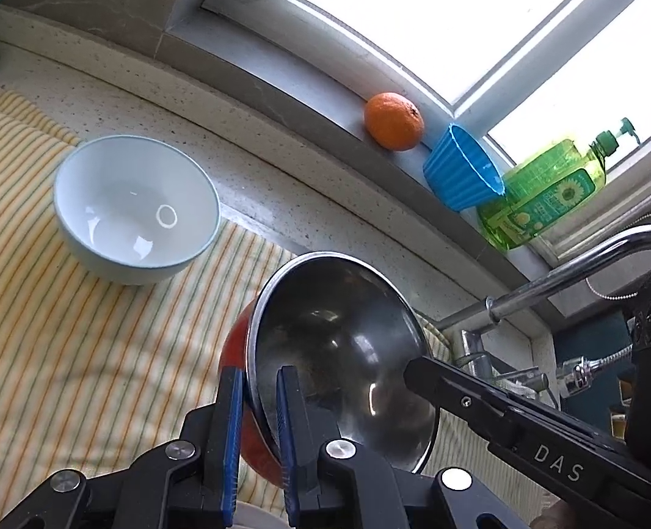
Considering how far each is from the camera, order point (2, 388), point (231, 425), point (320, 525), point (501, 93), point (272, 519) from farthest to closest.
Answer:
point (501, 93) > point (272, 519) > point (2, 388) > point (231, 425) > point (320, 525)

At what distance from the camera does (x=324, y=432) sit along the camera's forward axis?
0.288 ft

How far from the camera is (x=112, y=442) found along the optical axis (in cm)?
17.9

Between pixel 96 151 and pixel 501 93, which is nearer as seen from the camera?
pixel 96 151

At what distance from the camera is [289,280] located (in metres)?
0.163

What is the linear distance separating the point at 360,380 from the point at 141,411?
0.135 meters

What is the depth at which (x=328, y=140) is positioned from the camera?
16.43 inches

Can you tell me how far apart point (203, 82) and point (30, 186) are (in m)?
0.224

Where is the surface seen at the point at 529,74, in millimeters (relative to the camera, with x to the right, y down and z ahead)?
(296, -261, 420)

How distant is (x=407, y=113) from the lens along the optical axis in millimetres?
399

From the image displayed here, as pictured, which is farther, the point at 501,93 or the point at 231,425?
the point at 501,93

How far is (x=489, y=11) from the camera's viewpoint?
386 millimetres

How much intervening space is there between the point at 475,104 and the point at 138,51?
1.455ft

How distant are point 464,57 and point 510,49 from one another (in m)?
0.072

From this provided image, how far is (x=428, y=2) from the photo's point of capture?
395mm

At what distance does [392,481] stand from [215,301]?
225mm

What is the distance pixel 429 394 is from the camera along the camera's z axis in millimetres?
173

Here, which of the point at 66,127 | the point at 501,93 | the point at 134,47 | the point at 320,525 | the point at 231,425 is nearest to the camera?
the point at 320,525

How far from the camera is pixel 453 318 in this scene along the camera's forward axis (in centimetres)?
41.9

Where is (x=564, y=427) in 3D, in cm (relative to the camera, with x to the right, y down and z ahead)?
(9.0, 5.6, 10.7)

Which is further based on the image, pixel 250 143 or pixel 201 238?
pixel 250 143

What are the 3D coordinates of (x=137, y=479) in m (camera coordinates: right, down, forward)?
(-0.036, 0.043, 0.059)

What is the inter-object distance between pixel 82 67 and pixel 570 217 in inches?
33.76
